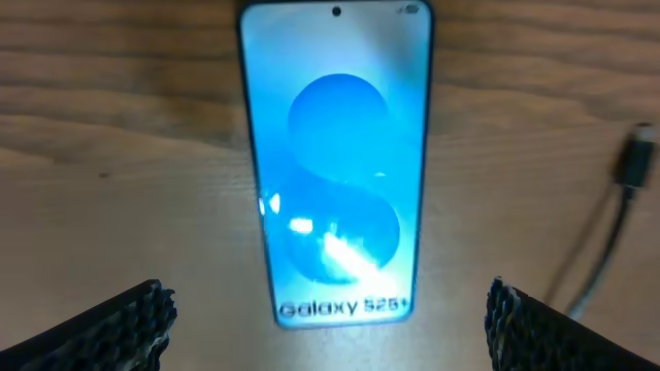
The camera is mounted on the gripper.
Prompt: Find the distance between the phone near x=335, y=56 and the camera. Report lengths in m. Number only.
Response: 0.130

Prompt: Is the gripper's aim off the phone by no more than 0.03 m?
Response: no

